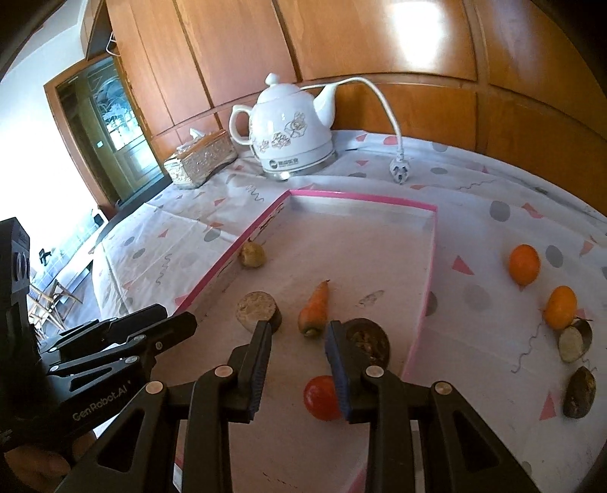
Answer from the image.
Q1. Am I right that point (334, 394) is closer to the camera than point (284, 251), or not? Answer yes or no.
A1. yes

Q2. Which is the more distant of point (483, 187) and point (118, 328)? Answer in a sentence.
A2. Between point (483, 187) and point (118, 328), the object deeper in the scene is point (483, 187).

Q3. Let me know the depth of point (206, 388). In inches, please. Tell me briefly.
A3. The z-distance from the camera to point (206, 388) is 2.5 inches.

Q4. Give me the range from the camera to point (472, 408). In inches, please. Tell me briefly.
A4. The camera's distance to point (472, 408) comes out to 1.9 inches.

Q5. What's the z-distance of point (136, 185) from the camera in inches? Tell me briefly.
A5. Measured from the camera, point (136, 185) is 118.0 inches away.

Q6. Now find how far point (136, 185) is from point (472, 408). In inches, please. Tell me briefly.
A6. Between point (472, 408) and point (136, 185), the distance is 166.2 inches.

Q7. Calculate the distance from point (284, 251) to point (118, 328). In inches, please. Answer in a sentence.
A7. Measured in 3D, the distance from point (284, 251) to point (118, 328) is 6.9 inches.

